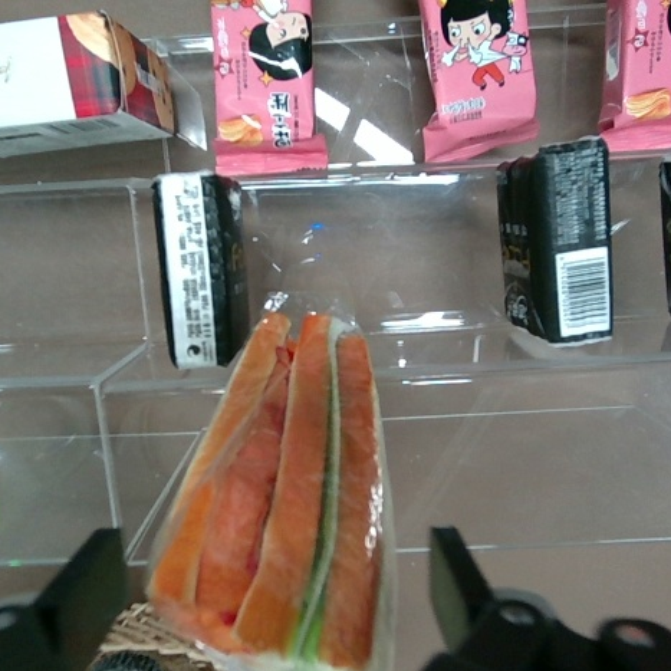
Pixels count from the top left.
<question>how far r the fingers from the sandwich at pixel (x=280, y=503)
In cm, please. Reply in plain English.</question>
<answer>Estimated at 2.5 cm.</answer>
